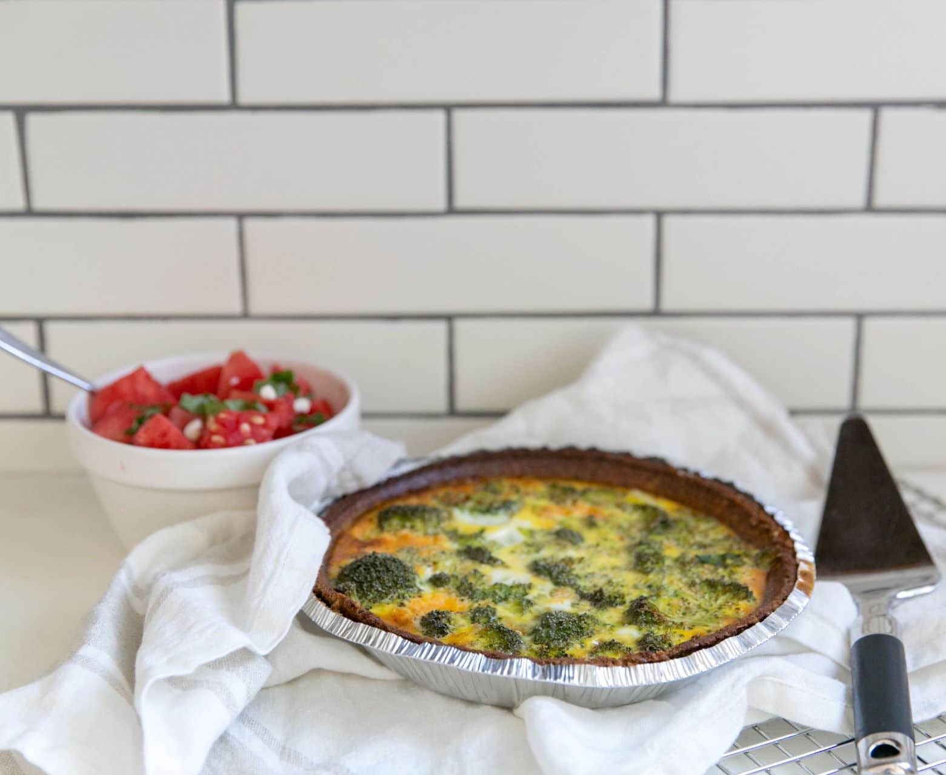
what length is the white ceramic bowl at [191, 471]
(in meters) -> about 0.133 meters
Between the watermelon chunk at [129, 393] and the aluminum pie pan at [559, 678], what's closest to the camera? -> the aluminum pie pan
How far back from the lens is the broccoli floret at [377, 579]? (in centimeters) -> about 69.8 centimeters
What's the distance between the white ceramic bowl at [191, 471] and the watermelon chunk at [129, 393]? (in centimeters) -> about 7.3 centimeters
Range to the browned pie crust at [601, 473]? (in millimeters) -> about 805 millimeters
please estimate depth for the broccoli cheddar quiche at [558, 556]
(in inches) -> about 29.0 inches
